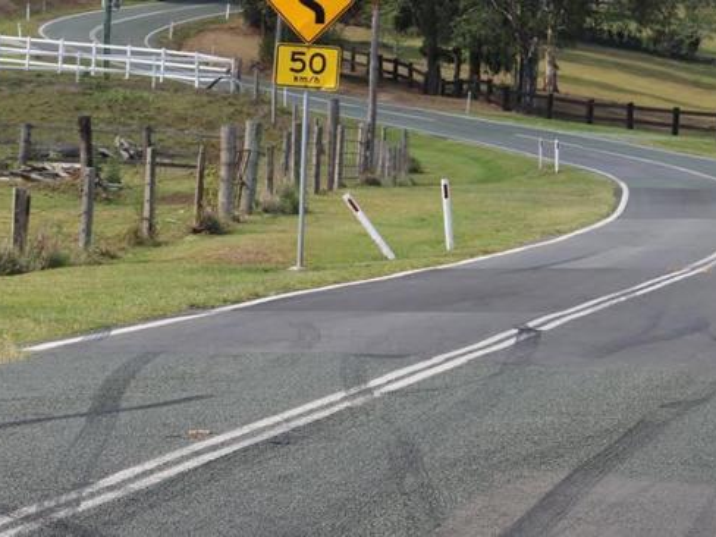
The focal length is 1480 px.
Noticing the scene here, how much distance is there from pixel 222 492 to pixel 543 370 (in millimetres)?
4315

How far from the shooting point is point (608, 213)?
31.5 m

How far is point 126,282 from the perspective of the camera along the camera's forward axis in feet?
54.3

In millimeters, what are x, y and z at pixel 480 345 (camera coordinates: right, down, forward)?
(997, 627, 12061)

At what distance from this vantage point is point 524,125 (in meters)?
65.0

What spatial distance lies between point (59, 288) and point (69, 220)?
1220 centimetres

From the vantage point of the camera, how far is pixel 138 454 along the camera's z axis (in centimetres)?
788

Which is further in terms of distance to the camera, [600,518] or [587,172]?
[587,172]

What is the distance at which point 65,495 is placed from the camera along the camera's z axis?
6978 mm

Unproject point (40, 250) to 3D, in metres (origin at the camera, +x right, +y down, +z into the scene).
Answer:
(-4.22, -0.24, 19.54)

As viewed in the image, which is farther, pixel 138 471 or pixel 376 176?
pixel 376 176

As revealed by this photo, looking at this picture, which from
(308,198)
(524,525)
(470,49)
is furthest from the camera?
(470,49)

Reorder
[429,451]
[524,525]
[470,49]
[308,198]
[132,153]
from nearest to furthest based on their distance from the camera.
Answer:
1. [524,525]
2. [429,451]
3. [308,198]
4. [132,153]
5. [470,49]

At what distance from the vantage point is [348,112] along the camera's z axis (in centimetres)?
6129

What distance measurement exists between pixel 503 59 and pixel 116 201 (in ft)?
159

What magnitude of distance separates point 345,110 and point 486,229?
115 feet

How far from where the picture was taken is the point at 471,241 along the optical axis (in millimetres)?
24870

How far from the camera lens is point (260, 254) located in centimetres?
2147

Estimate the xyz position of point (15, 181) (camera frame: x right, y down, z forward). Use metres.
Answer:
(-7.91, -2.02, 33.93)

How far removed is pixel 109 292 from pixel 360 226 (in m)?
12.2

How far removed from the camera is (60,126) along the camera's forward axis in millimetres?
45186

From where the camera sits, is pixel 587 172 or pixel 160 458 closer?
pixel 160 458

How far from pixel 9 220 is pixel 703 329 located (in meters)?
16.1
